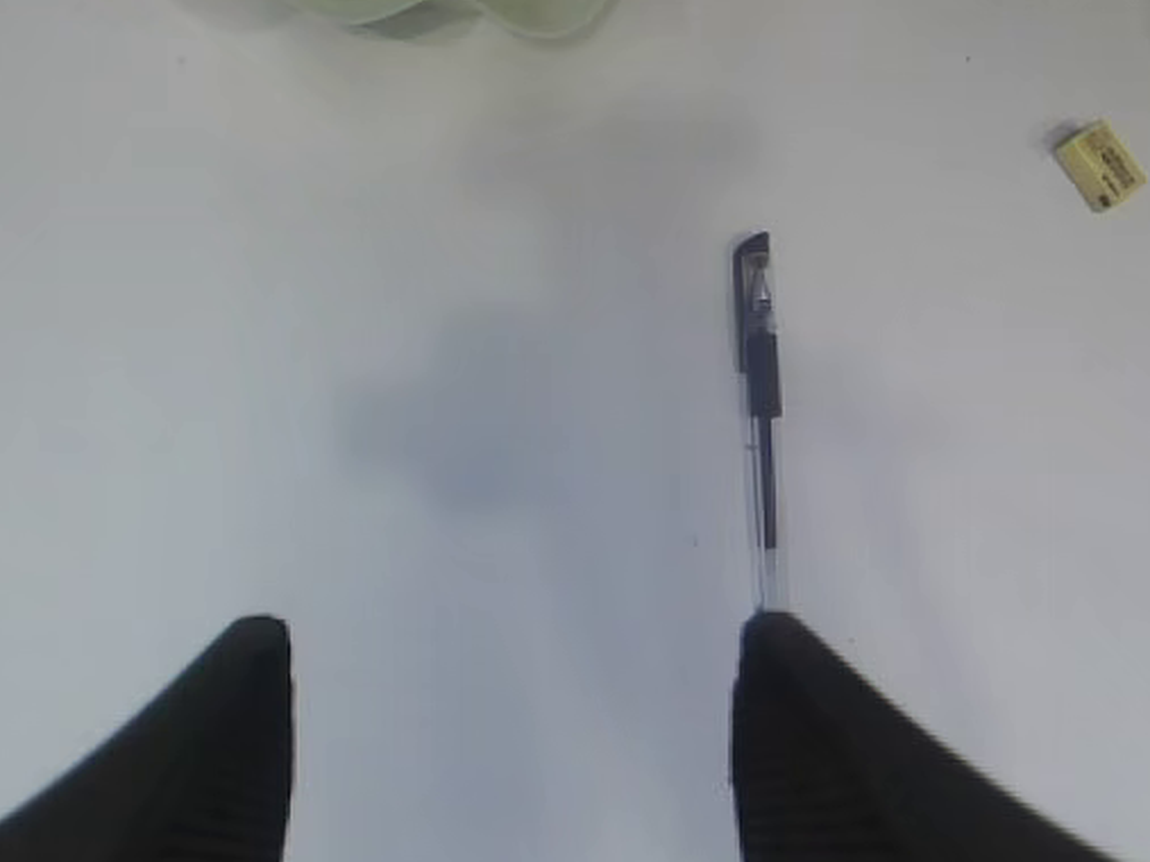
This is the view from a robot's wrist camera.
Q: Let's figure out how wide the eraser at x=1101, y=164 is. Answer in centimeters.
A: The eraser at x=1101, y=164 has a width of 2.4 cm.
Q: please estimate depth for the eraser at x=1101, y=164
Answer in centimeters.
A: The image puts the eraser at x=1101, y=164 at a depth of 45.2 cm.
